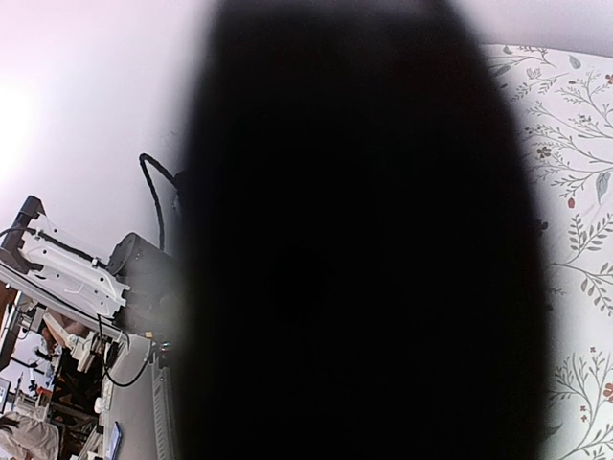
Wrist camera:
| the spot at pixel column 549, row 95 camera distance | 26.2 centimeters |
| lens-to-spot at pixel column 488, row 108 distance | 31.9 centimeters |
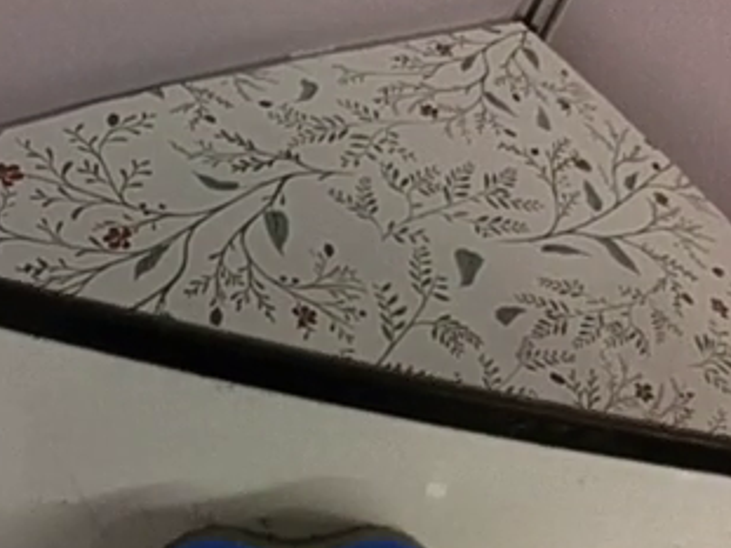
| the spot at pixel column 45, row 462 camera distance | 9.5 centimeters |
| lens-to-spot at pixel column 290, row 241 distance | 44.4 centimeters |
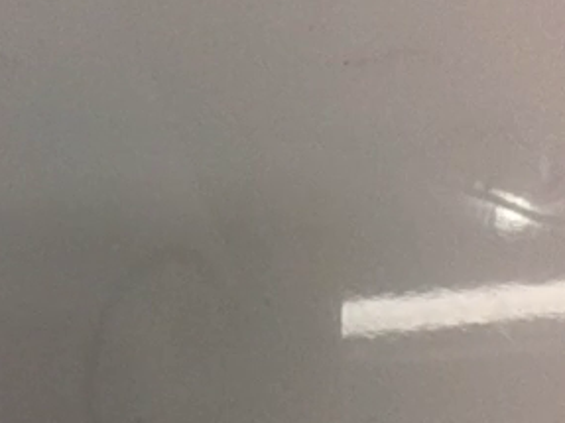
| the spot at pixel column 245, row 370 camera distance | 10.3 centimeters |
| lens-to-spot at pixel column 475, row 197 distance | 10.9 centimeters |
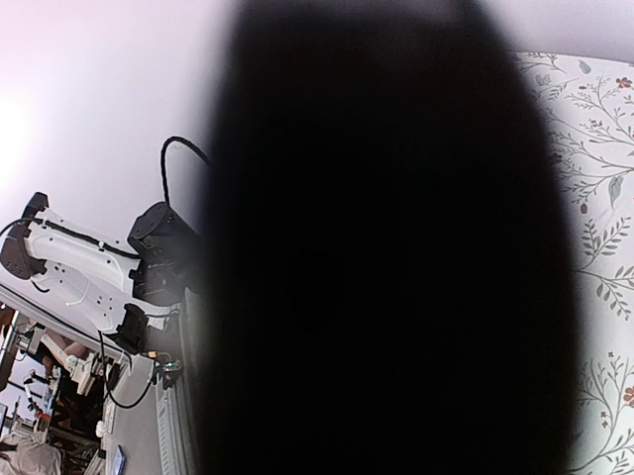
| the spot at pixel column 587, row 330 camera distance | 17.7 centimeters |
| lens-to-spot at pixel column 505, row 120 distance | 32.0 centimeters |
